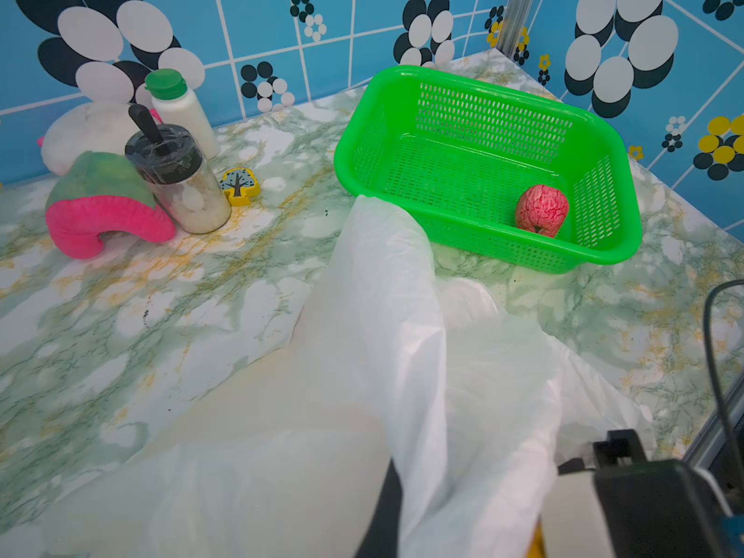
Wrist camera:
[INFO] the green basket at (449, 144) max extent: 37.4 cm
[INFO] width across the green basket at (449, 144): 24.9 cm
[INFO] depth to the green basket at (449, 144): 54.4 cm
